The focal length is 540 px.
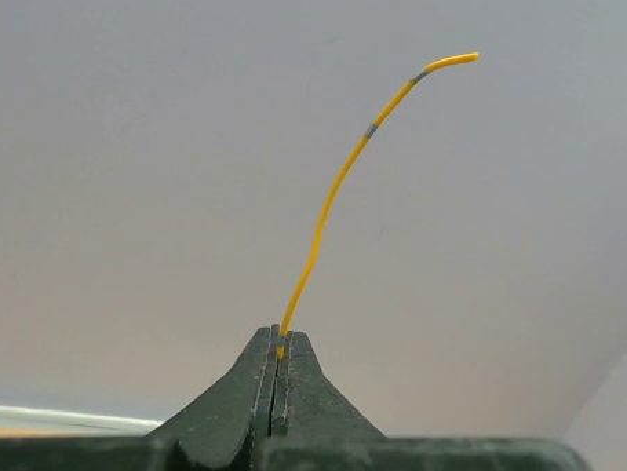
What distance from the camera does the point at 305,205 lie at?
1.996ft

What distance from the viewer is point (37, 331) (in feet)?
1.896

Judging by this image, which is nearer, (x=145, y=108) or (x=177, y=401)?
(x=145, y=108)

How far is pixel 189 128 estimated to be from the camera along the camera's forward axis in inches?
21.12

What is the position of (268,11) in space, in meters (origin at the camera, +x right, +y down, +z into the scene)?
(-0.042, -0.204, 0.511)

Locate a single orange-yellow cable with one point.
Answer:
(334, 192)

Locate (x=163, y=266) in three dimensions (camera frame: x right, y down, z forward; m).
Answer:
(-0.166, 0.035, 0.591)

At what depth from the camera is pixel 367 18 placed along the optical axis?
538mm

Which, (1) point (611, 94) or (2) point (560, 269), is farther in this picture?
(2) point (560, 269)

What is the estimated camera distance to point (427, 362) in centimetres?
77.1

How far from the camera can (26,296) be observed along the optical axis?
1.833 feet

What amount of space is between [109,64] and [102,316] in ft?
0.883

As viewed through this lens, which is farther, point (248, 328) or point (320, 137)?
point (248, 328)

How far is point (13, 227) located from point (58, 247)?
0.045 m

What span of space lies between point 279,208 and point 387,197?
130mm

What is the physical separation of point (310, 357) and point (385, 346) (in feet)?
2.088

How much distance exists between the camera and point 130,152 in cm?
52.9

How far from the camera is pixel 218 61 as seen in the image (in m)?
0.517
